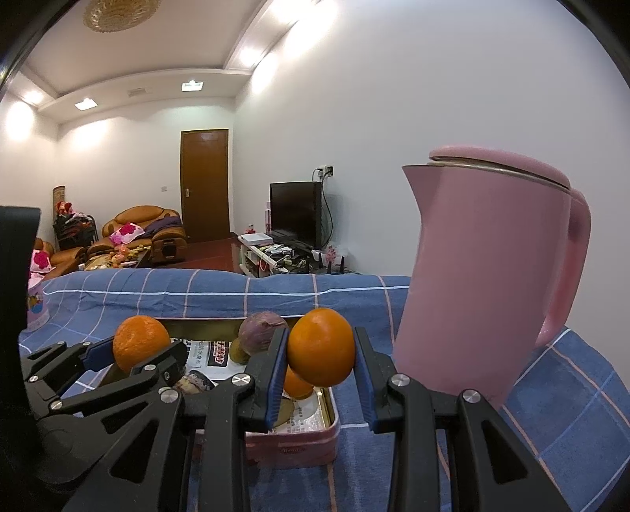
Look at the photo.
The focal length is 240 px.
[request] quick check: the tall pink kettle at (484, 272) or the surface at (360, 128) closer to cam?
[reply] The tall pink kettle at (484, 272).
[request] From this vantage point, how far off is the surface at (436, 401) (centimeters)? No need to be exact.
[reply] 7 cm.
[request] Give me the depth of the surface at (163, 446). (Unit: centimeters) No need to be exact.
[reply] 4 cm.
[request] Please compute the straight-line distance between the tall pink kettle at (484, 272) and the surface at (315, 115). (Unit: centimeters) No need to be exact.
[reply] 190 cm.
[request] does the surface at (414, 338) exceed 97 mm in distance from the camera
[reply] Yes.
